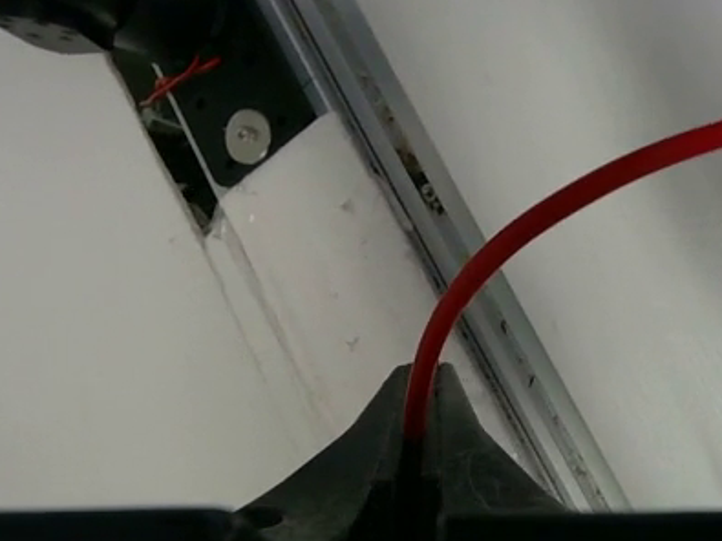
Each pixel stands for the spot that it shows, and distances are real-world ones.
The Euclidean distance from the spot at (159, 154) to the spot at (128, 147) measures 2.4 centimeters.
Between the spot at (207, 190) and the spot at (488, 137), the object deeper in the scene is the spot at (207, 190).
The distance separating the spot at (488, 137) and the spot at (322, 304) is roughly 12.2 centimeters.
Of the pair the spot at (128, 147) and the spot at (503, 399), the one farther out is the spot at (128, 147).
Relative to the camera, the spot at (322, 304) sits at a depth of 38.2 centimeters.
